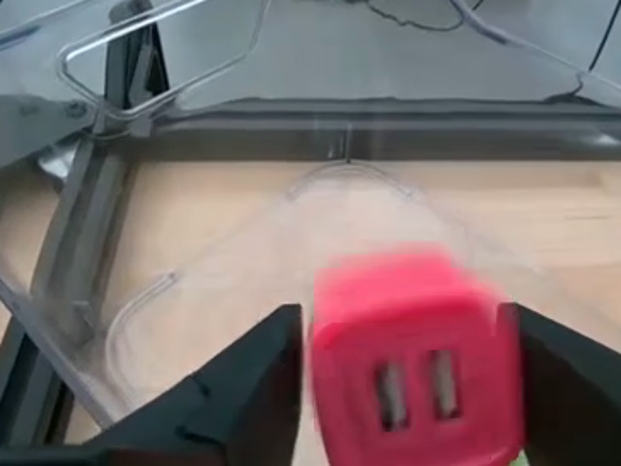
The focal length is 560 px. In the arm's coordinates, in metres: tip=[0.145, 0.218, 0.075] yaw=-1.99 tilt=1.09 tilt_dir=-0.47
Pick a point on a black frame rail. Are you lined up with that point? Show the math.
Black frame rail: pixel (52, 270)
Where the gripper would land if lowered vertically: (396, 322)
Offset right in the image ≈ -0.109 m
Offset up in the image ≈ 0.062 m
Image right, in the arm's axes = (cos(yaw), sin(yaw)) = (cos(-1.99), sin(-1.99)) = (-0.407, -0.913)
Image up, in the arm's axes = (-sin(yaw), cos(yaw)) = (0.913, -0.407)
Move = offset right × image right + offset up × image up = -0.109 × (-0.407, -0.913) + 0.062 × (0.913, -0.407) = (0.101, 0.074) m
Goal = tip + move = (0.145, 0.218) + (0.101, 0.074) = (0.246, 0.292) m
Distance to move = √(0.101² + 0.074²) = 0.125 m
Lined up (within 0.02 m)? 0.125 ≥ 0.02, so no
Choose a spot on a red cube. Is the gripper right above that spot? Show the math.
Red cube: pixel (418, 366)
Where the gripper would land if lowered vertically: (396, 322)
Offset right in the image ≈ 0.000 m
Offset up in the image ≈ -0.019 m
Image right, in the arm's axes = (cos(yaw), sin(yaw)) = (cos(-1.99), sin(-1.99)) = (-0.407, -0.913)
Image up, in the arm's axes = (-sin(yaw), cos(yaw)) = (0.913, -0.407)
Move = offset right × image right + offset up × image up = 0.000 × (-0.407, -0.913) + (-0.019) × (0.913, -0.407) = (-0.017, 0.008) m
Goal = tip + move = (0.145, 0.218) + (-0.017, 0.008) = (0.128, 0.226) m
Distance to move = √((-0.017)² + 0.008²) = 0.019 m
Lined up (within 0.02 m)? 0.019 < 0.02, so yes
